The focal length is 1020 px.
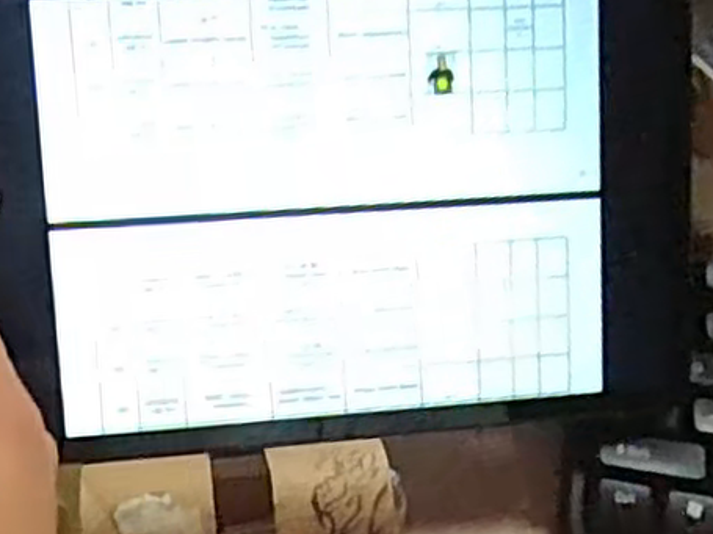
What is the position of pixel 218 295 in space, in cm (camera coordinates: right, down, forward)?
(-4.6, 0.9, 34.0)

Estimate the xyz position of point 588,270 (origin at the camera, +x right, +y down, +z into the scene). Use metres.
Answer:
(0.081, 0.001, 0.360)

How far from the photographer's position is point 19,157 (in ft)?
1.050

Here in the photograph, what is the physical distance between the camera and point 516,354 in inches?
14.16

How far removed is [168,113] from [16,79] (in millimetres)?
48

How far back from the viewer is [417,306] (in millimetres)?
352

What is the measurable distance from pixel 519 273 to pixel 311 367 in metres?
0.079

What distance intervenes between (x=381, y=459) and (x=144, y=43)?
156mm

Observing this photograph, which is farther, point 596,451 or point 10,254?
point 596,451

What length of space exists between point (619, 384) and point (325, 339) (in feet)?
0.352

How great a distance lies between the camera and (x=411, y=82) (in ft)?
1.118

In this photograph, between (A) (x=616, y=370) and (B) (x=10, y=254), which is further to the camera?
(A) (x=616, y=370)

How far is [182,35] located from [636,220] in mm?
167

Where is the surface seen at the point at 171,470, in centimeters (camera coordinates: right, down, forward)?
(-6.1, 6.7, 33.5)

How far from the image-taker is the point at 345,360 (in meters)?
0.349

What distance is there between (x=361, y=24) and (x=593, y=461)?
0.567 feet

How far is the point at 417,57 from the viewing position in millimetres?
339

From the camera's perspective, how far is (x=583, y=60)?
349 millimetres

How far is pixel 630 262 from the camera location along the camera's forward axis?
362mm

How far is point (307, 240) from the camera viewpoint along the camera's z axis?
1.124 ft
